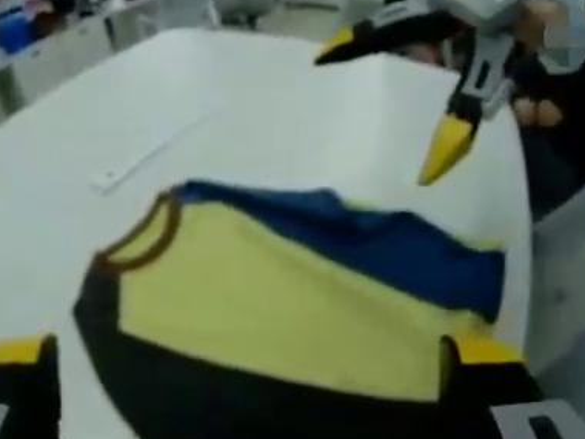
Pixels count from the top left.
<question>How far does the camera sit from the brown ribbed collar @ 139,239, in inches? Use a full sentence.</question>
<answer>Looking through the camera, the brown ribbed collar @ 139,239 is about 14.3 in away.</answer>
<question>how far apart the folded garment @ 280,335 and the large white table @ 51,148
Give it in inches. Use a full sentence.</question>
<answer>Measured in 3D, the distance from the folded garment @ 280,335 to the large white table @ 51,148 is 22.4 in.</answer>
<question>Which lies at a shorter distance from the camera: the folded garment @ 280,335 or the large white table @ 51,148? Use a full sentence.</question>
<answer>Out of the folded garment @ 280,335 and the large white table @ 51,148, closest to the camera is the folded garment.</answer>
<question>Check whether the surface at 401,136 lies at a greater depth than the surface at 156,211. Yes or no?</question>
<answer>yes</answer>
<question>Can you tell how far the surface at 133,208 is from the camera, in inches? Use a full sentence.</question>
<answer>The surface at 133,208 is at a depth of 15.9 in.</answer>
